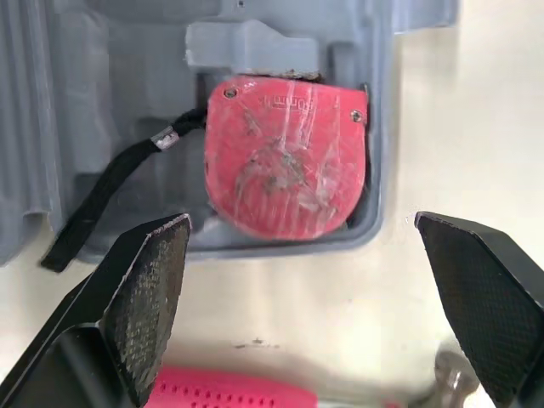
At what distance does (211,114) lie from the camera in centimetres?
11.1

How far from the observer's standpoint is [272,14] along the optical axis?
11.5cm

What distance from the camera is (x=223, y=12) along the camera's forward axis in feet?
0.37

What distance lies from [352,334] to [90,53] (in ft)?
0.48

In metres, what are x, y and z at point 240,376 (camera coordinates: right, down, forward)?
(-0.013, 0.075, 0.142)

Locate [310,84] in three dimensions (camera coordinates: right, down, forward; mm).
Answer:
(14, -41, 115)

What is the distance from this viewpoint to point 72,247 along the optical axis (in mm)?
114

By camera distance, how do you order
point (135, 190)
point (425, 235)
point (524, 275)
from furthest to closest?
1. point (135, 190)
2. point (425, 235)
3. point (524, 275)

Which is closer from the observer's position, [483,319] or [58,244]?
[483,319]

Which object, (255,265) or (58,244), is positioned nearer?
(58,244)

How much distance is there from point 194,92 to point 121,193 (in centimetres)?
4.4

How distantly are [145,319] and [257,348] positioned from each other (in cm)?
8.5

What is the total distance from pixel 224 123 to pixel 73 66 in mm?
50

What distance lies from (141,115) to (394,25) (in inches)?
3.66

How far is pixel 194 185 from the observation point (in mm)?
121

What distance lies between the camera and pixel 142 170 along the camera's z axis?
0.387 feet

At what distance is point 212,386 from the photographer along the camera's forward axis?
139mm

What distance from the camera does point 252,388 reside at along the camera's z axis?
0.14 metres

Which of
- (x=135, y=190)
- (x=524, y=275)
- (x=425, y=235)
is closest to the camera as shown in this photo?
(x=524, y=275)

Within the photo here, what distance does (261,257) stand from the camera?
0.12m

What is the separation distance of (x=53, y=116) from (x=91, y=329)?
0.263 ft

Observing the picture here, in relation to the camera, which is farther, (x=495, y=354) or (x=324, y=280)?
(x=324, y=280)

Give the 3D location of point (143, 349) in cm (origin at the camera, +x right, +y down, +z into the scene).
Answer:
(-2.6, 3.0, 6.7)
